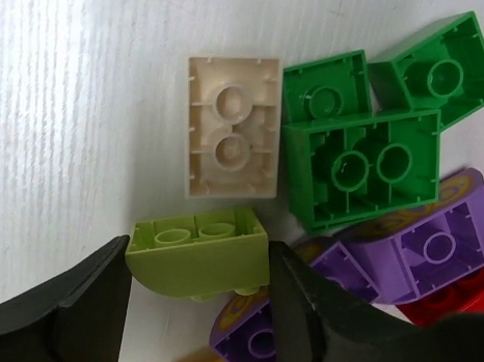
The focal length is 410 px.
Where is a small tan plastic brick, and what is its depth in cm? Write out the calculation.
Location: (235, 91)
Edges: (232, 196), (236, 58)
Size in pixels = √((236 − 232)² + (196 − 58)²) = 138 px
Actual size ≈ 4.5 cm
Distance from the camera = focal length × actual size / size in pixels = 410 × 4.5 / 138 = 13.4 cm
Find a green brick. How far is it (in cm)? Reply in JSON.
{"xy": [440, 70], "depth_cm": 14.2}
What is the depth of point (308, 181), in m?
0.126
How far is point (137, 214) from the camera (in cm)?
16.2
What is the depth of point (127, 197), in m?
0.160
